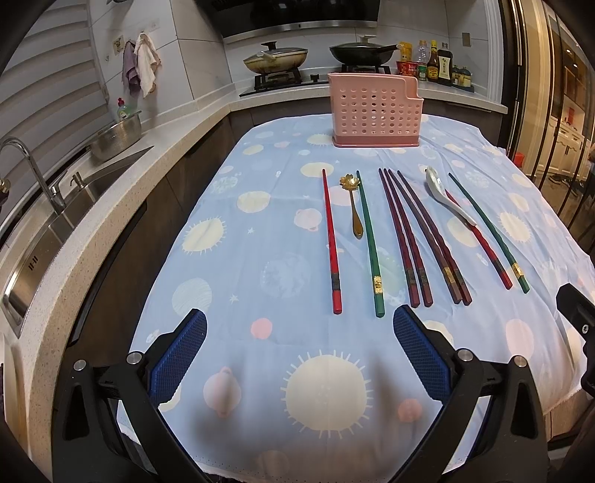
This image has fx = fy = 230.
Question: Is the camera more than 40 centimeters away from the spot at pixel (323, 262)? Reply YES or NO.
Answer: NO.

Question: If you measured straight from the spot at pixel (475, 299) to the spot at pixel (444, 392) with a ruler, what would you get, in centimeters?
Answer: About 16.7 centimeters.

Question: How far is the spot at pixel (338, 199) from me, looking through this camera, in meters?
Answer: About 0.298 meters.

